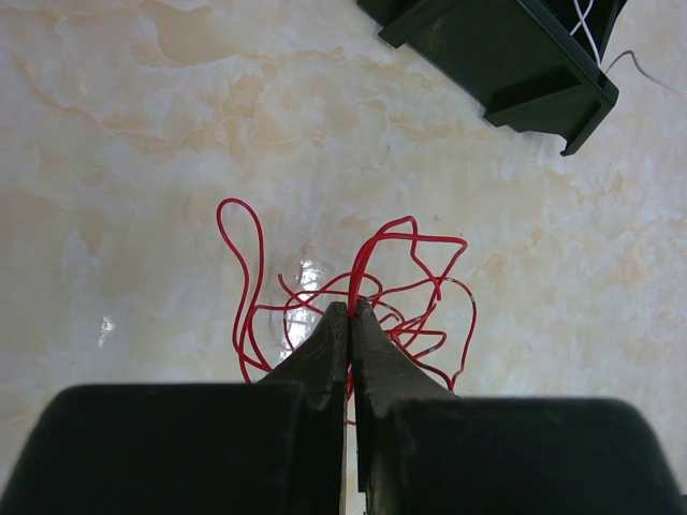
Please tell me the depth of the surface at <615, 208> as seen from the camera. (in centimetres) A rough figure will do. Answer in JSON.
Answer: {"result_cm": 36}
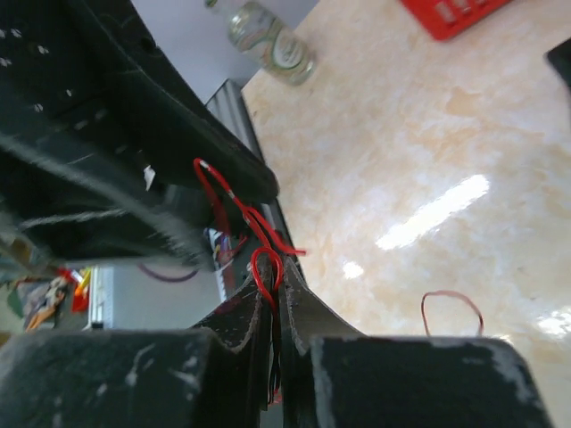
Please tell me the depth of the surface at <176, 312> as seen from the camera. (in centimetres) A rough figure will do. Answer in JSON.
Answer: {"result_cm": 57}
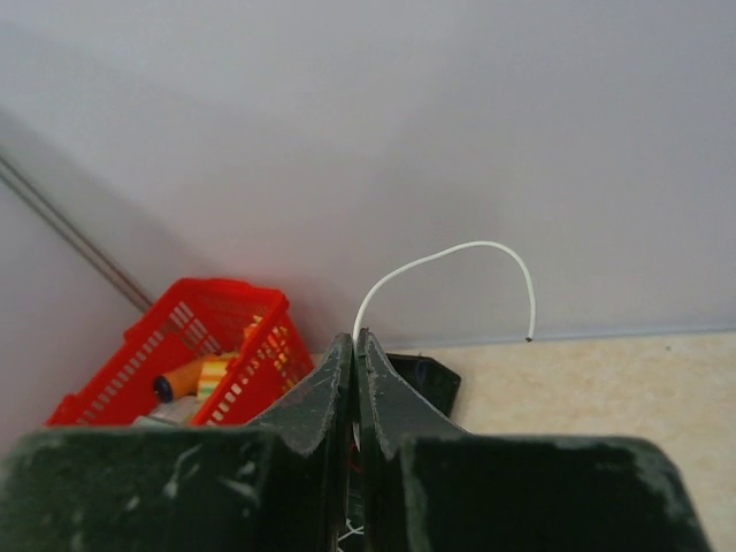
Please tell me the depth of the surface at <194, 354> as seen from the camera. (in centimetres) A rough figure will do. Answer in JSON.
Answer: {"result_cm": 94}
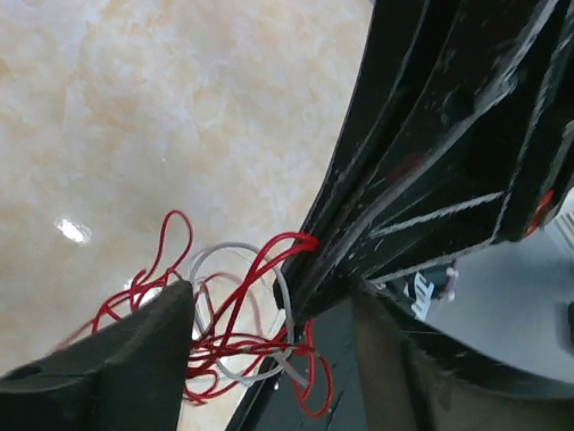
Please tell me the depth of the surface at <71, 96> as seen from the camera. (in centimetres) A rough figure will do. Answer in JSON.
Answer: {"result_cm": 31}
